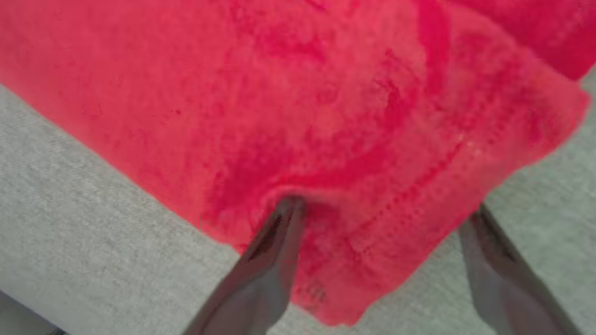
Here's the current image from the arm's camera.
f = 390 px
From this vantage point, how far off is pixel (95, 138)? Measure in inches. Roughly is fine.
5 in
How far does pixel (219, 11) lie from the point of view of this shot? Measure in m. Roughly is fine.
0.10 m
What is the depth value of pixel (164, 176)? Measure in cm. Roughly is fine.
12 cm
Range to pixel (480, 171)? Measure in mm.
84 mm
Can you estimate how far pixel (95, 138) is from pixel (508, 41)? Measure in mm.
112 mm
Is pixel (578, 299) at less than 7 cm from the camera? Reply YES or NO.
NO
